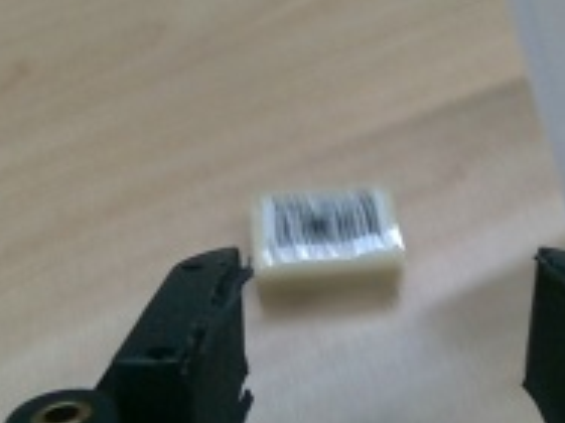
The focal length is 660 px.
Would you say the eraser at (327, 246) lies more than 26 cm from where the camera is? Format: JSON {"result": false}
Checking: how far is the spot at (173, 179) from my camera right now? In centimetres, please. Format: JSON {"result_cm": 17.1}
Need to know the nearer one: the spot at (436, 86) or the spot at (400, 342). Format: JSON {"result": "spot at (400, 342)"}
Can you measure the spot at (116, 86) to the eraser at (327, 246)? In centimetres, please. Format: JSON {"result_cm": 8.8}
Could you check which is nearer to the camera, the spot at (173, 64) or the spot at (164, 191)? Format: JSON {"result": "spot at (164, 191)"}
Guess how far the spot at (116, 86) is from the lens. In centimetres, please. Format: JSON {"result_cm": 19.4}
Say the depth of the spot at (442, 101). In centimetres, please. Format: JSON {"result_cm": 18.3}
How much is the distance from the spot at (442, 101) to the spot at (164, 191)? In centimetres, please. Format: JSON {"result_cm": 8.0}
